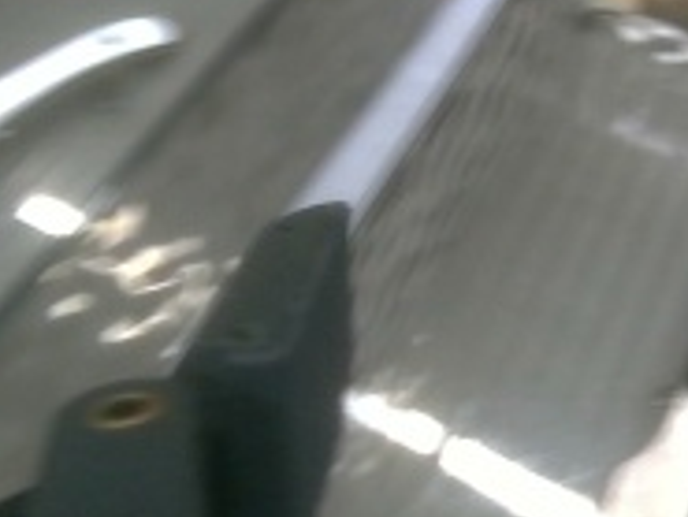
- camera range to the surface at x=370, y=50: 9.8 in.
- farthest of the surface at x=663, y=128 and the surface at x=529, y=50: The surface at x=663, y=128.
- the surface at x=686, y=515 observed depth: 7.9 in.
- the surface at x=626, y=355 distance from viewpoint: 8.7 in.
